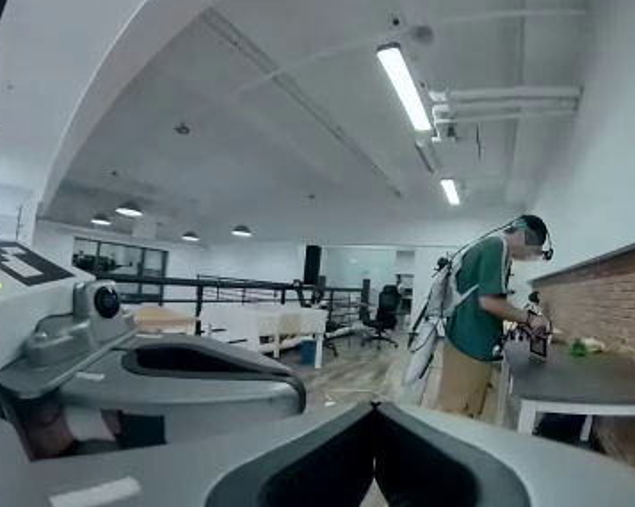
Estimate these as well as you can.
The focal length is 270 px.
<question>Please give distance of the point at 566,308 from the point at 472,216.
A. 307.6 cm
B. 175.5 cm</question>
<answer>A. 307.6 cm</answer>
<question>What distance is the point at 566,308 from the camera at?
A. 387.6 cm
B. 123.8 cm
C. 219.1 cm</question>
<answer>C. 219.1 cm</answer>
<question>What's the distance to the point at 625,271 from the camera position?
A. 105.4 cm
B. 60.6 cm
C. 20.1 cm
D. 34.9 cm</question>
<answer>A. 105.4 cm</answer>
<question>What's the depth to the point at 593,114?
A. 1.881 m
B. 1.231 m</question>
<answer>B. 1.231 m</answer>
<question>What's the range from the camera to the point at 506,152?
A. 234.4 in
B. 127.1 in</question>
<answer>B. 127.1 in</answer>
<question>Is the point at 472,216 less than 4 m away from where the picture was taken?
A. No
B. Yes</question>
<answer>A. No</answer>
